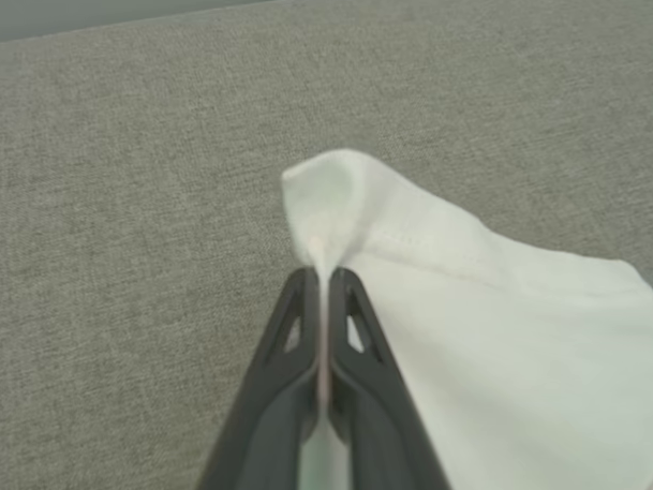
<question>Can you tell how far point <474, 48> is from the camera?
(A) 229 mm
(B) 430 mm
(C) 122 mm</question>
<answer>(A)</answer>
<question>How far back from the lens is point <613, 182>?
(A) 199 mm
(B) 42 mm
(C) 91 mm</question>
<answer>(A)</answer>
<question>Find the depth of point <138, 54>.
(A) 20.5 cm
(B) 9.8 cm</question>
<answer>(A)</answer>
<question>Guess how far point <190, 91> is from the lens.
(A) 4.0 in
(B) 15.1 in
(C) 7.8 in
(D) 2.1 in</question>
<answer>(C)</answer>
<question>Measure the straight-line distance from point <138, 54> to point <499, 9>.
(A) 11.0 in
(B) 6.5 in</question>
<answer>(B)</answer>
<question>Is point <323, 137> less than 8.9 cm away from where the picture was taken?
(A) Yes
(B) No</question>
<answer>(B)</answer>
